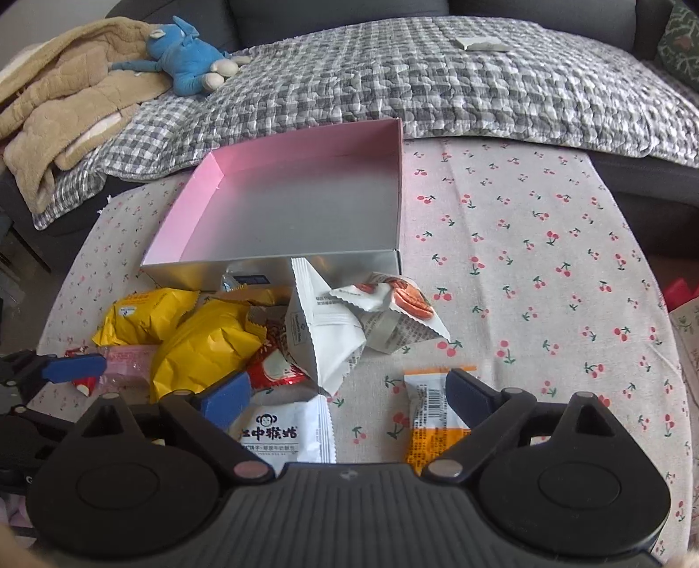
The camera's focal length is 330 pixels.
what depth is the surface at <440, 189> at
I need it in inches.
13 in
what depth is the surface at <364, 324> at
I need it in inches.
8 in
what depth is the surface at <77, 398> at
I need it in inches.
11 in
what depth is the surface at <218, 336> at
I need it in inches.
8 in
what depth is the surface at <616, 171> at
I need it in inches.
13 in
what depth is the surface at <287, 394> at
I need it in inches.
9 in
